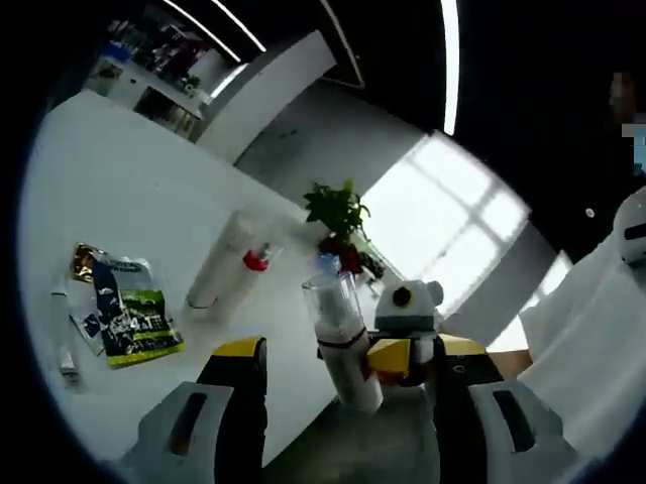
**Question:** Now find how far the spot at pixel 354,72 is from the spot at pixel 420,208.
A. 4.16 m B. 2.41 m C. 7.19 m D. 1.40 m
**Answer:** B

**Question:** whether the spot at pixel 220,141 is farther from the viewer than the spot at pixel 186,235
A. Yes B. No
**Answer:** A

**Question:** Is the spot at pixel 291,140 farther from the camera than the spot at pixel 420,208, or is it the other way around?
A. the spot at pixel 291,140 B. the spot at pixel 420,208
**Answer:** A

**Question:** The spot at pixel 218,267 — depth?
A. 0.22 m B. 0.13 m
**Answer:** A

